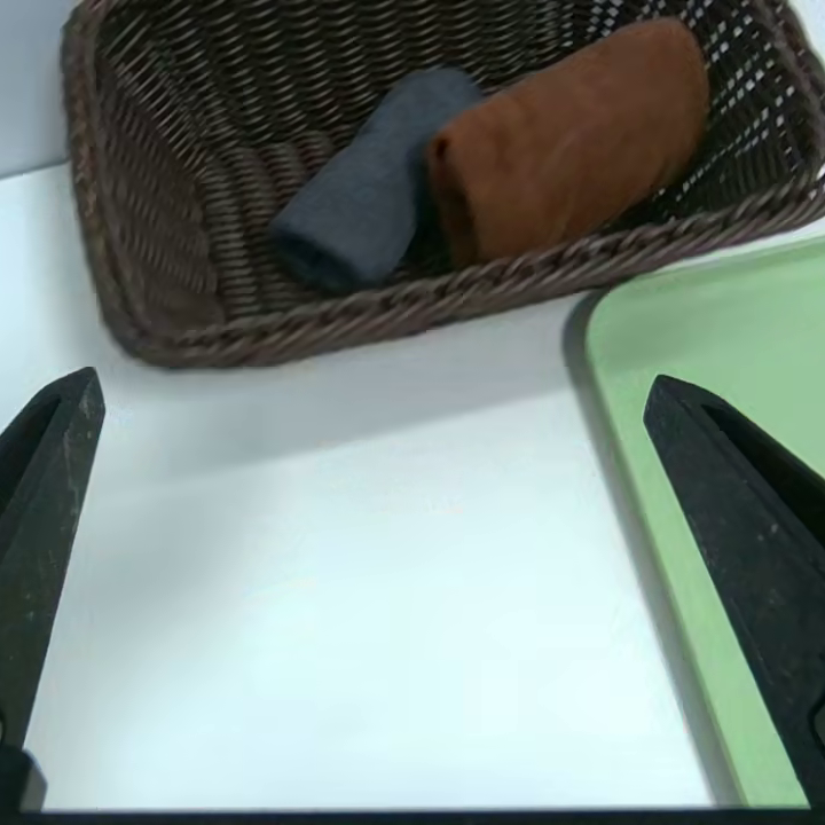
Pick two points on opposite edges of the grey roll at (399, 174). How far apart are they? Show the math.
Real size ≈ 12.5 cm
Opposite edges: (303, 281), (479, 88)
Size in the image = √((479 - 303)² + (281 - 88)²) = 261 px
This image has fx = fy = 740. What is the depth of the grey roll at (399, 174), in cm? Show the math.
Distance from the camera = focal length · real size / size in the image = 740 · 12.5 / 261 = 35.4 cm
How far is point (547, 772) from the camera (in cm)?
30.8
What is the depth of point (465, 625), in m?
0.332
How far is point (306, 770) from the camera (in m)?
0.320
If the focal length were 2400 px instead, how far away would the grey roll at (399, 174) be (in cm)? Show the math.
Distance from the camera = focal length · real size / size in the image = 2400 · 12.5 / 261 = 114.9 cm
